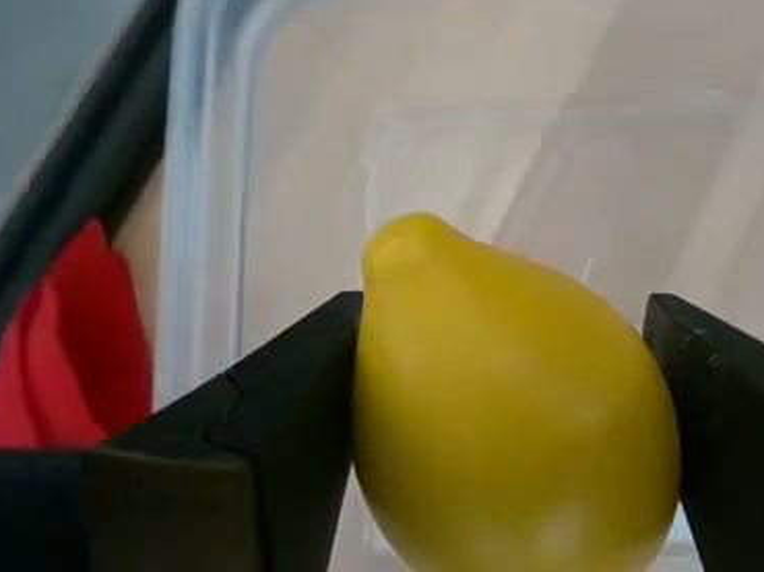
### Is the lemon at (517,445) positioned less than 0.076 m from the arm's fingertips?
yes

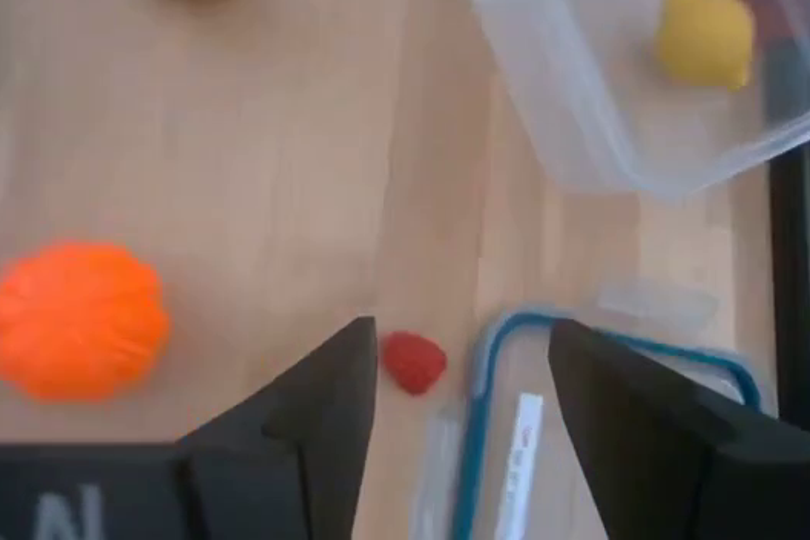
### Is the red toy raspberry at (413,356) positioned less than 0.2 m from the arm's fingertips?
yes

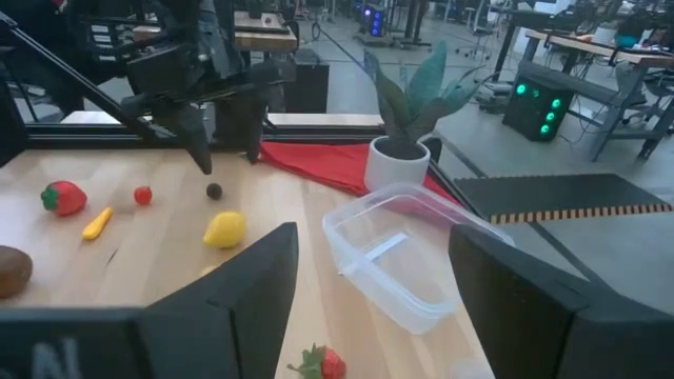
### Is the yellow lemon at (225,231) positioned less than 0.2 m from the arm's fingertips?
no

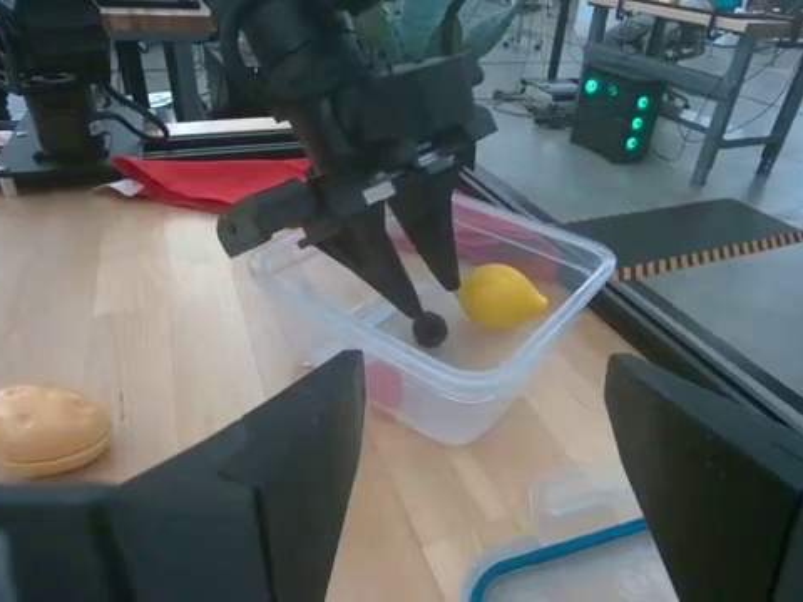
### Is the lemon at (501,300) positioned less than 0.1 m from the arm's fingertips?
no

